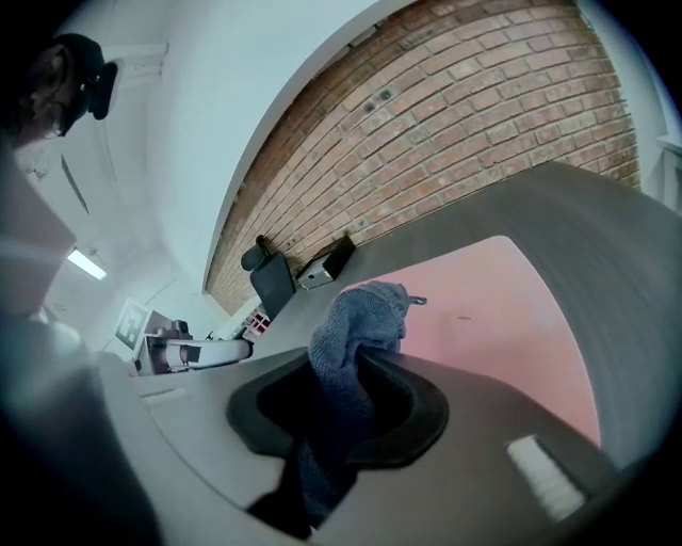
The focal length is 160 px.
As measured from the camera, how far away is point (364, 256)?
2.047 feet

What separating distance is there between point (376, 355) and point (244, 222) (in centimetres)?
127.6

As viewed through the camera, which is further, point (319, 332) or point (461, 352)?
point (461, 352)

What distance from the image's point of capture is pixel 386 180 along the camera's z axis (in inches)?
22.02

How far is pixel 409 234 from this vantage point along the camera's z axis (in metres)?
0.524

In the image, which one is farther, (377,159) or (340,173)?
(340,173)

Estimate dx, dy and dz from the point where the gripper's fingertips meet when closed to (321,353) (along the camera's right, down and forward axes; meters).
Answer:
(-0.003, -0.005, -0.025)

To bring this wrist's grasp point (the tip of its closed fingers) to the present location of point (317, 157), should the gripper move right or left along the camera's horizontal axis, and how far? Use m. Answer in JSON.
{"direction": "left", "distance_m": 0.087}

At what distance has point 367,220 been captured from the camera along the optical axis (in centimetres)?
68.9

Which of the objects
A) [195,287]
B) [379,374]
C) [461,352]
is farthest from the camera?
[195,287]

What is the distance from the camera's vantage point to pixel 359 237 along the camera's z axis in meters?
0.755

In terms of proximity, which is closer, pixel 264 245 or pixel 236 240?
pixel 264 245

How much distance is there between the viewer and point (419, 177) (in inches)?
19.80

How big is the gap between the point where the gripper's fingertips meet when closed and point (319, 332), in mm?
20

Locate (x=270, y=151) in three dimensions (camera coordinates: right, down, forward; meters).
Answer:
(-0.342, -0.567, 0.668)

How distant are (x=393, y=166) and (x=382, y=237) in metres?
0.286

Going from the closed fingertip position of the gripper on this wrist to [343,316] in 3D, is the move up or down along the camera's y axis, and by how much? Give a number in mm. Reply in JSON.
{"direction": "up", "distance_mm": 22}

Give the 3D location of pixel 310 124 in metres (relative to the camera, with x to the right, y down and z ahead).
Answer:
(-0.116, -0.579, 0.528)

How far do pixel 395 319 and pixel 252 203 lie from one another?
110.7 cm

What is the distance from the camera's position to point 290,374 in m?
0.068

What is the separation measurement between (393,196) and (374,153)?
0.592 feet

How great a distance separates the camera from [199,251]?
1489mm

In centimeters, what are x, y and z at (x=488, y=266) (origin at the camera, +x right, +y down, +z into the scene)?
(25.5, 0.0, 21.7)

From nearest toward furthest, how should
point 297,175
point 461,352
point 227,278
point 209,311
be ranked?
point 461,352 → point 297,175 → point 227,278 → point 209,311

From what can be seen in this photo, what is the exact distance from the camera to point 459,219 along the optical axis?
38.8 centimetres

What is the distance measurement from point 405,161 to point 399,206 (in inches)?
6.71

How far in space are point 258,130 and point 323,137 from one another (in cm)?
27.3
